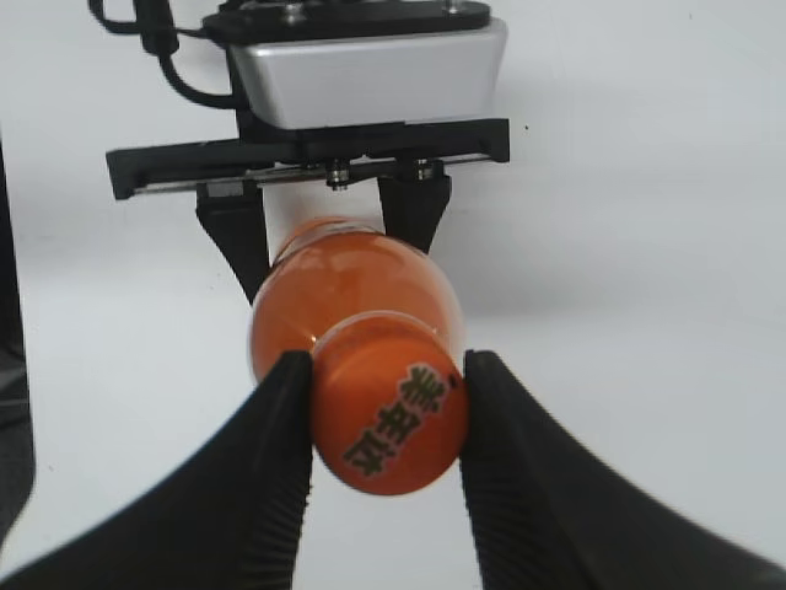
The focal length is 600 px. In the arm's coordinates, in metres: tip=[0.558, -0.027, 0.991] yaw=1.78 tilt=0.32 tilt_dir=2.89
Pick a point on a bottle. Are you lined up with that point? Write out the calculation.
Bottle: at (350, 295)
Spot straight below the gripper: (389, 400)
Offset right in the picture ≈ -0.005 m
Offset up in the picture ≈ 0.018 m
Picture right, in the arm's axes = (cos(yaw), sin(yaw)) = (cos(1.78), sin(1.78)) = (-0.208, 0.978)
Picture up, in the arm's axes = (-sin(yaw), cos(yaw)) = (-0.978, -0.208)
Move = offset right · picture right + offset up · picture up = -0.005 · (-0.208, 0.978) + 0.018 · (-0.978, -0.208) = (-0.017, -0.009) m
Target = tip + move = (0.558, -0.027) + (-0.017, -0.009) = (0.541, -0.036) m
Length of the move = √((-0.017)² + (-0.009)²) = 0.019 m
Lined up (within 0.02 m)? 0.019 < 0.02, so yes
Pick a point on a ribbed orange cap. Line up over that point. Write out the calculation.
Ribbed orange cap: at (388, 396)
Spot straight below the gripper: (389, 400)
Offset right in the picture ≈ -0.003 m
Offset up in the picture ≈ 0.007 m
Picture right, in the arm's axes = (cos(yaw), sin(yaw)) = (cos(1.78), sin(1.78)) = (-0.208, 0.978)
Picture up, in the arm's axes = (-sin(yaw), cos(yaw)) = (-0.978, -0.208)
Move = offset right · picture right + offset up · picture up = -0.003 · (-0.208, 0.978) + 0.007 · (-0.978, -0.208) = (-0.006, -0.004) m
Target = tip + move = (0.558, -0.027) + (-0.006, -0.004) = (0.552, -0.031) m
Length of the move = √((-0.006)² + (-0.004)²) = 0.007 m
Lined up before the move (within 0.02 m)? 0.007 < 0.02, so yes
